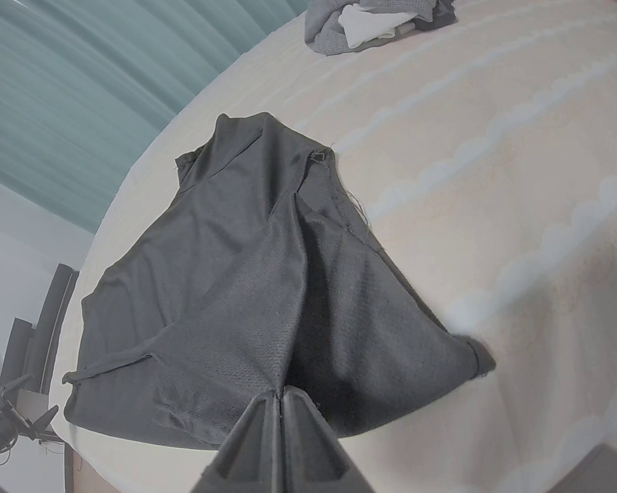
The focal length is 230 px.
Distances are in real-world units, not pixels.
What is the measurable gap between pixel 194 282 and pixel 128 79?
5.474 ft

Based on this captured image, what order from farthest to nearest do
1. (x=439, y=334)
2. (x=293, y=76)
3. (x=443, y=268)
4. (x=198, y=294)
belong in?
(x=293, y=76), (x=198, y=294), (x=443, y=268), (x=439, y=334)

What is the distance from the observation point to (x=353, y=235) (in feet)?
0.445

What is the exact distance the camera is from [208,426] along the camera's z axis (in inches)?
4.39

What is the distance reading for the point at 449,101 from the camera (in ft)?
0.512

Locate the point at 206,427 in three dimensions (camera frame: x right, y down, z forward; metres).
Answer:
(-0.062, 0.115, 0.112)

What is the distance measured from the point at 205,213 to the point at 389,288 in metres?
0.218

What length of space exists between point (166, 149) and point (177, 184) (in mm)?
401

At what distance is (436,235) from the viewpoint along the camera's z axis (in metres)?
0.118

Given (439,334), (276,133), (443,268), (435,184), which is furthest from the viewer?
(276,133)

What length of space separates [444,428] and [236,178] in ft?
0.884

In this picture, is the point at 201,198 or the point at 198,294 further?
the point at 201,198

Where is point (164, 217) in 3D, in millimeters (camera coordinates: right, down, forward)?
(-222, -49, 318)

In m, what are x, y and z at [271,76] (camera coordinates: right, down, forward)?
(-0.063, -0.345, 0.411)

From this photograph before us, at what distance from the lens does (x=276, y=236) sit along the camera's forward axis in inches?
5.96

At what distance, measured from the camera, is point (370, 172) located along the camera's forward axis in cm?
16.2

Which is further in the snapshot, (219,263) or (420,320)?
(219,263)

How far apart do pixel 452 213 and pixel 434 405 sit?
9.6cm

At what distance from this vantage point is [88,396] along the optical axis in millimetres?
214

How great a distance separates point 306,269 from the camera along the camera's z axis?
0.130 metres

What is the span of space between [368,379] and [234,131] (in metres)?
0.356

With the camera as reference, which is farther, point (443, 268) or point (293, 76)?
point (293, 76)

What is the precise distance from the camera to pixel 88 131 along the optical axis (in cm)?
112.9
